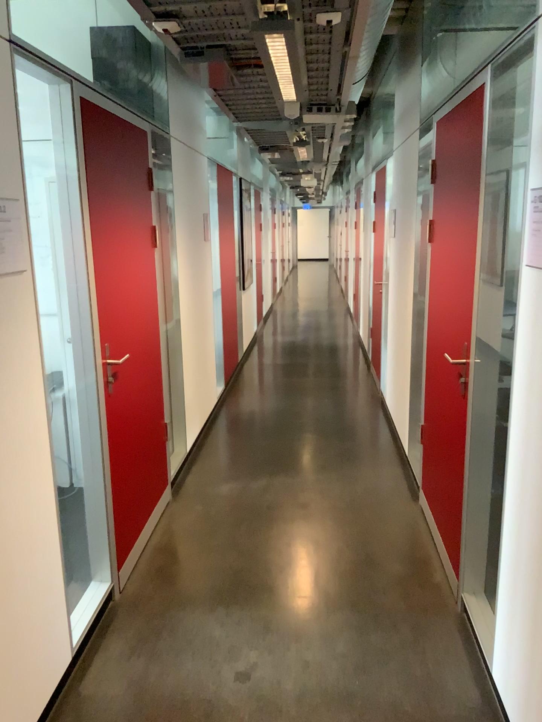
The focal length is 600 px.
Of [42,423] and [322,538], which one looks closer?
[42,423]

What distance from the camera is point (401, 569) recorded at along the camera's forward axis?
2.87m

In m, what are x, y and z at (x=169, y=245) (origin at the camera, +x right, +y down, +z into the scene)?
(-0.61, -0.65, 3.65)

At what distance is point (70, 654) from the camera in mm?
2238

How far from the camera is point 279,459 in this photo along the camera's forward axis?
4238mm

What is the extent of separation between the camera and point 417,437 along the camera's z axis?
3.48m

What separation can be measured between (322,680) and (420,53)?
335cm

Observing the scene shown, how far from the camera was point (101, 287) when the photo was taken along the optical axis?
2525 millimetres

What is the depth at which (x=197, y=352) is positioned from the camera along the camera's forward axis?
181 inches

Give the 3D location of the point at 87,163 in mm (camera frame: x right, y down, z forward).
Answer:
(-720, -748, 2385)

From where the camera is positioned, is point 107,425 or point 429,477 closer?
point 107,425

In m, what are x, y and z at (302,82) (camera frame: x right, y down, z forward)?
(0.16, -1.32, 2.93)

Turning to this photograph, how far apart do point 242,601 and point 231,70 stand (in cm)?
245

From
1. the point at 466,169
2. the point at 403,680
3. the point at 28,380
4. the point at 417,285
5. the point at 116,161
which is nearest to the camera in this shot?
the point at 28,380

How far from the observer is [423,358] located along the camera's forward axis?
11.4ft

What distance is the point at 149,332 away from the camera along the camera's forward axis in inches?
130

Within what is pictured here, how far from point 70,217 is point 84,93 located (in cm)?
50

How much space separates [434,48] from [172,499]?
3.03m

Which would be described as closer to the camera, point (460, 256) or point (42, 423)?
point (42, 423)

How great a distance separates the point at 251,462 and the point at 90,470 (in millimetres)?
1830

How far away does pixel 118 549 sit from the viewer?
282 centimetres

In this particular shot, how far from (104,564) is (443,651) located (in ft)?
4.72

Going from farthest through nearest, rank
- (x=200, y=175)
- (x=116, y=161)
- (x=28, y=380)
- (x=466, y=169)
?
(x=200, y=175) > (x=116, y=161) > (x=466, y=169) > (x=28, y=380)
